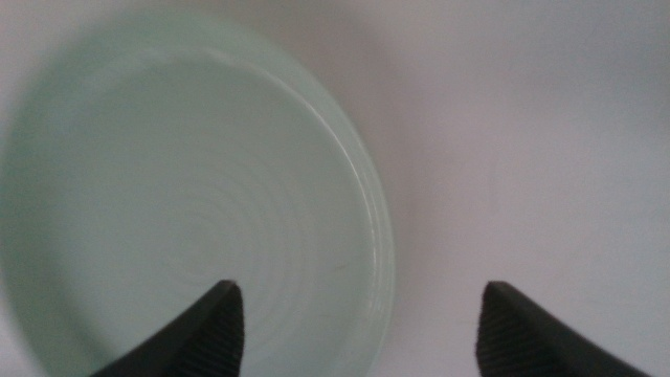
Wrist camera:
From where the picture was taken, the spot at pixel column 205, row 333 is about 9cm away.
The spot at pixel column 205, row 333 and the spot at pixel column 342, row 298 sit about 14cm from each other.
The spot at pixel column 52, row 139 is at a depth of 22cm.
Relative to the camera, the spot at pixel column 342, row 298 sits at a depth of 22cm.
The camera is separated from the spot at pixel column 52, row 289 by 23cm.
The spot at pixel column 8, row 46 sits 23cm from the camera.
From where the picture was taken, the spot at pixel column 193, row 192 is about 22cm away.
